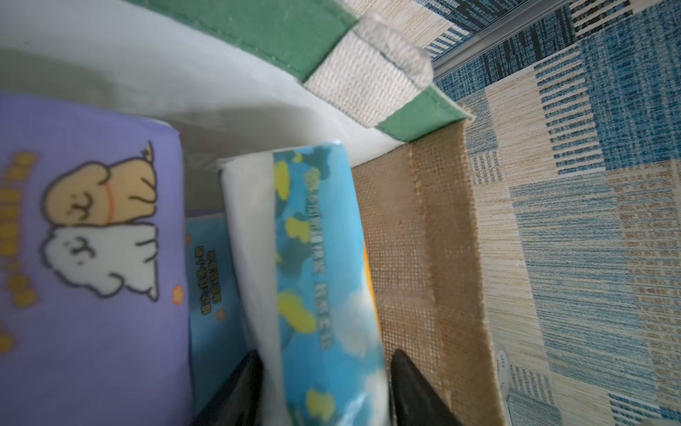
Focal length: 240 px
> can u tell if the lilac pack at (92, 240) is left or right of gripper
left
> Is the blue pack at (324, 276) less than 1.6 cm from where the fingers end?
nope
